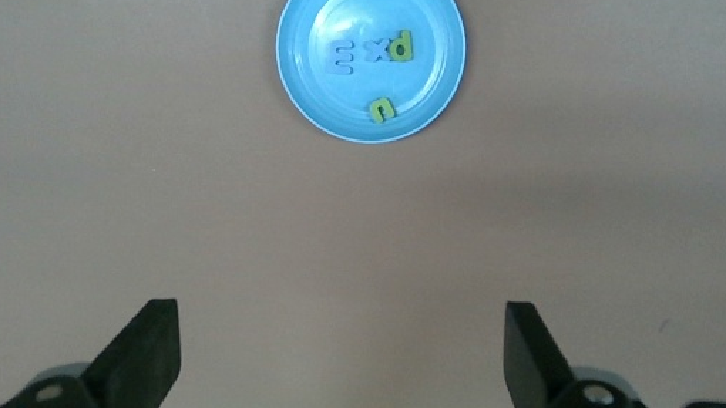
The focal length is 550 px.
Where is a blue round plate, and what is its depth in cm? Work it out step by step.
Position in the image: (369, 33)
Endpoints: (276, 48), (464, 48)
Size in pixels = 464 - 276 = 188 px
True size ≈ 19.8 cm
Distance from the camera = focal length × true size / size in pixels = 550 × 19.8 / 188 = 57.9 cm
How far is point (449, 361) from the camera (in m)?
0.658
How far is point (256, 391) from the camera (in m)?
0.669
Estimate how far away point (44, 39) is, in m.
0.607
